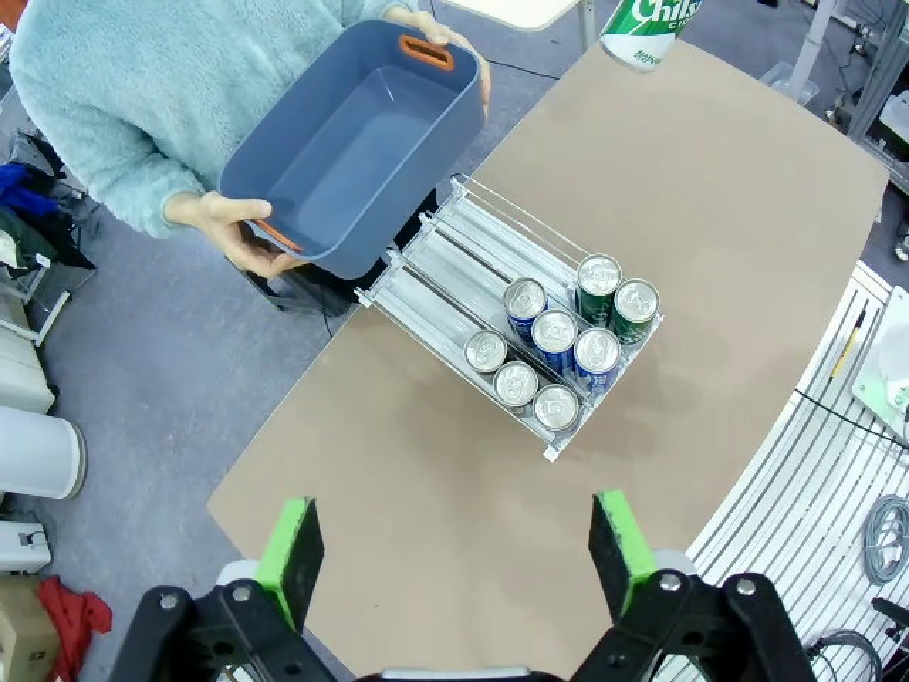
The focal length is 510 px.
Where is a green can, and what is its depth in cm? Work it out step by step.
Location: (598, 270)
Edges: (577, 283), (614, 294)
Apparent size = √((614 − 577)² + (294 − 283)²) = 39 px
True size ≈ 4.4 cm
Distance = focal length × true size / apparent size = 510 × 4.4 / 39 = 57.5 cm
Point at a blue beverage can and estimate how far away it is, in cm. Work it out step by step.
Location: (554, 327)
Edges: (533, 342), (574, 342)
Apparent size = 574 − 533 = 41 px
True size ≈ 4.6 cm
Distance = focal length × true size / apparent size = 510 × 4.6 / 41 = 57.2 cm
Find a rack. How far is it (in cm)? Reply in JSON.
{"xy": [441, 290], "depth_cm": 75.7}
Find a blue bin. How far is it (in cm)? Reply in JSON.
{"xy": [345, 157], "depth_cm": 62.7}
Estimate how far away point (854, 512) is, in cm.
64.3
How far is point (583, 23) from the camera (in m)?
1.106
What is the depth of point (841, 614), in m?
0.597
